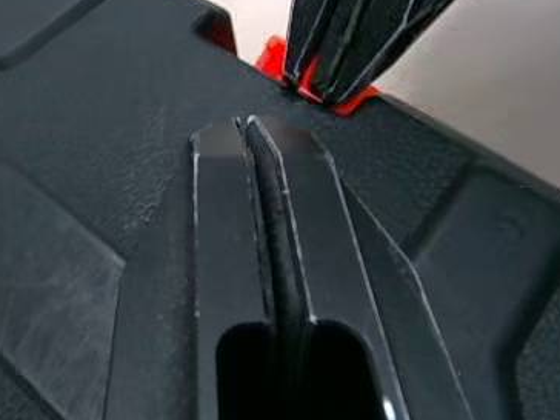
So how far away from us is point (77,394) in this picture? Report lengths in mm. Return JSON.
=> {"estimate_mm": 81}
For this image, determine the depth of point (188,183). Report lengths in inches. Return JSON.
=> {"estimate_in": 2.9}
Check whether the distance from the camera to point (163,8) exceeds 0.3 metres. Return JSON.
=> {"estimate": false}
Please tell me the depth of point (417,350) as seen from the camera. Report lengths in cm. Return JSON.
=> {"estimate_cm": 5.9}
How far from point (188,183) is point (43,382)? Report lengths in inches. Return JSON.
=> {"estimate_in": 1.4}
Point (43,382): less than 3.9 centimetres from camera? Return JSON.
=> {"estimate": false}
